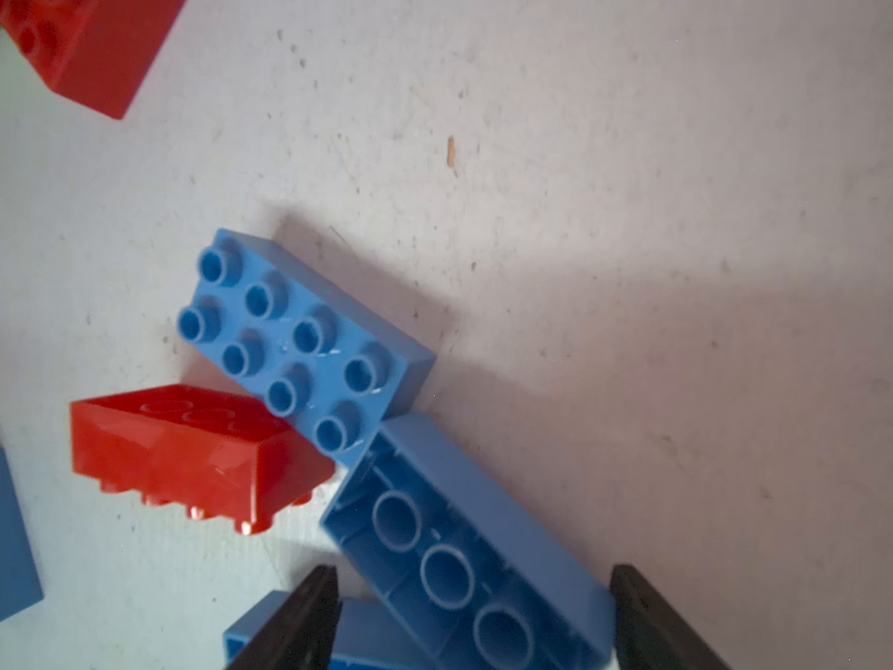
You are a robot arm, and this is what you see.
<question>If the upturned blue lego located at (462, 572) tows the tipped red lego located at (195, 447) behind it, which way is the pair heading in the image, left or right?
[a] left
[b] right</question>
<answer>[b] right</answer>
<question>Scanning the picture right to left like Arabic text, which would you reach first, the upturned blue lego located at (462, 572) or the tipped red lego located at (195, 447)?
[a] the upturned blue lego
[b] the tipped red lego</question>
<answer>[a] the upturned blue lego</answer>
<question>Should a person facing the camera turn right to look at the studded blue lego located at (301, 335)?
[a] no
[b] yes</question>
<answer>[b] yes</answer>
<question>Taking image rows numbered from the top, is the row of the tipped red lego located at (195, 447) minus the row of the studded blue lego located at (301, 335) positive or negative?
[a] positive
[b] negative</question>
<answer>[a] positive</answer>
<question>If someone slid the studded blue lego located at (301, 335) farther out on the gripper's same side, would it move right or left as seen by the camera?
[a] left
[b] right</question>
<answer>[a] left</answer>
